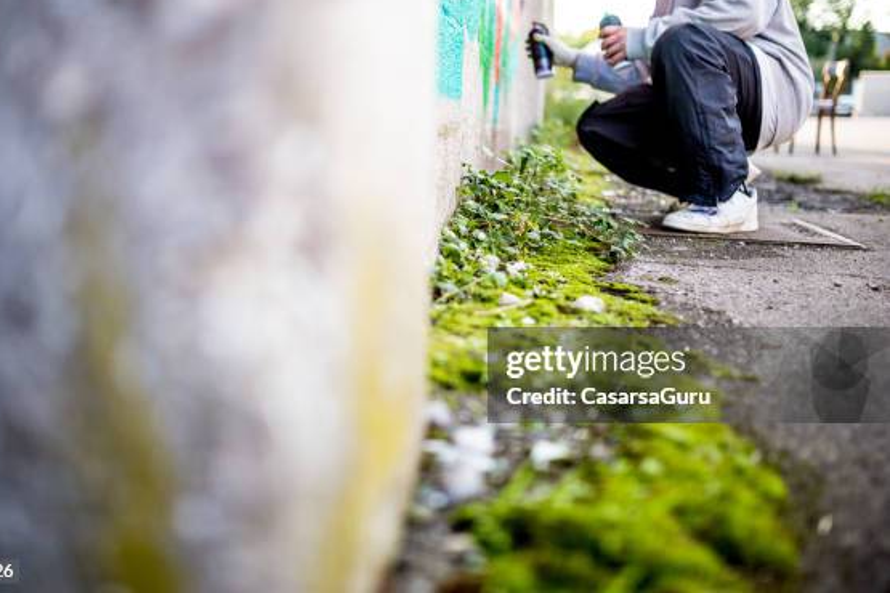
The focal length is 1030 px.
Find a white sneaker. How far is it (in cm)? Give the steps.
Location: (719, 215)
Endpoints: (663, 225), (756, 209)
Apparent size = √((756 − 663)² + (225 − 209)²) = 94 px
Real size ≈ 27.2 cm
Depth = focal length × real size ÷ apparent size = 1030 × 27.2 ÷ 94 = 298.0 cm
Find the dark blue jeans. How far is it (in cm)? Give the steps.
Location: (683, 117)
Endpoints: (623, 178), (751, 50)
Apparent size = √((751 − 623)² + (178 − 50)²) = 181 px
Real size ≈ 49.7 cm
Depth = focal length × real size ÷ apparent size = 1030 × 49.7 ÷ 181 = 282.8 cm
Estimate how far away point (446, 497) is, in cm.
156.1
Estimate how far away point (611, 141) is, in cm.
314.2
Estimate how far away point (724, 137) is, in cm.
275.5
